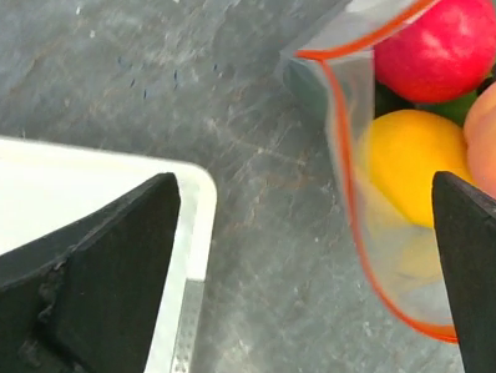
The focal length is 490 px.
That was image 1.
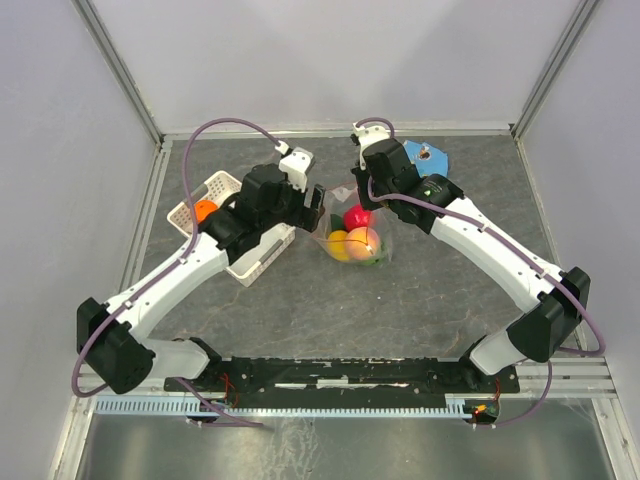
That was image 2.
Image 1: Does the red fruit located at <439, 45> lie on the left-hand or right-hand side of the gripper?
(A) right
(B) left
A
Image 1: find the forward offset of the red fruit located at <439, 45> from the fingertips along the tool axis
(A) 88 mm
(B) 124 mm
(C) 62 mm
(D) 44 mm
B
